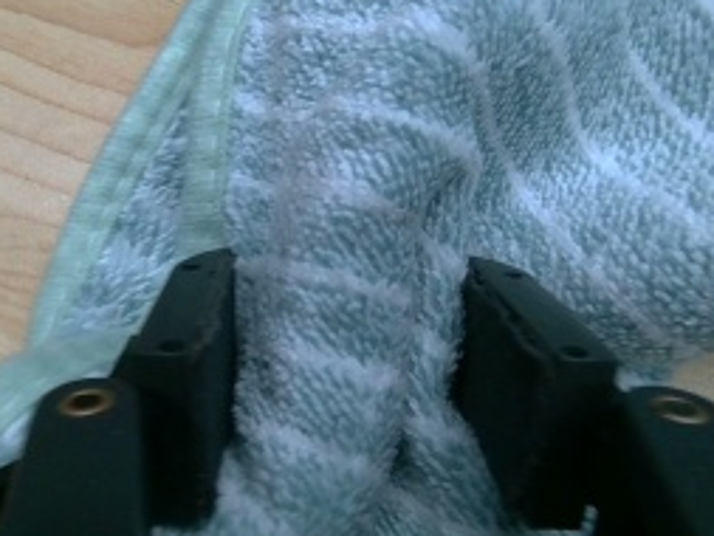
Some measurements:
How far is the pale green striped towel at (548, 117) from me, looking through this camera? 4.7 inches
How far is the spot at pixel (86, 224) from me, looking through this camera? 4.4 inches
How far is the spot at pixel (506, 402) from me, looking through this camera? 3.3 inches
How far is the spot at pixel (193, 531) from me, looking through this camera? 3.0 inches
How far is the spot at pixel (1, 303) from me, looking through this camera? 4.3 inches
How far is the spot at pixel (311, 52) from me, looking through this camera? 4.5 inches
